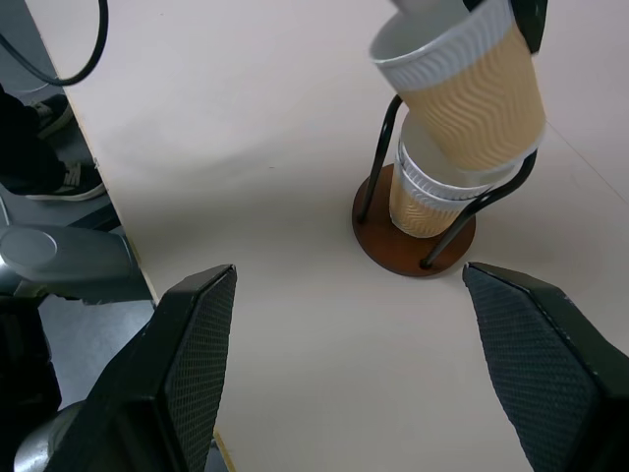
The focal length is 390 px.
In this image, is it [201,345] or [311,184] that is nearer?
[201,345]

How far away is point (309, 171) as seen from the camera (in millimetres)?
364

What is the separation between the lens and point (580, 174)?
1.196ft

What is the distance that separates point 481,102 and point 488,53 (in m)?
0.023

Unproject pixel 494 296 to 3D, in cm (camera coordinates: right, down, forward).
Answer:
(4.3, 1.4, 8.9)

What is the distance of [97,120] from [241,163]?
0.157m

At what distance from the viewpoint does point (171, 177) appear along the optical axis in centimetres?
36.3

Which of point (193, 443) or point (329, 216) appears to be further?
point (329, 216)

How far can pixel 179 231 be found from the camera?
0.345 m

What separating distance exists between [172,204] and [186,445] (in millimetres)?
314

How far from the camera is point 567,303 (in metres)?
0.073

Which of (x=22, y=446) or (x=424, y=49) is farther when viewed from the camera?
(x=22, y=446)

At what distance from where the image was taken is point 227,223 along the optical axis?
1.136 ft

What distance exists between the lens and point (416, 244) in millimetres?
330

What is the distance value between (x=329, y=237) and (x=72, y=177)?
1.105m

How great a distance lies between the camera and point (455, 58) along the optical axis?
0.158 m

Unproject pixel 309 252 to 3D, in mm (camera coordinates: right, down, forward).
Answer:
(0, 14, 335)

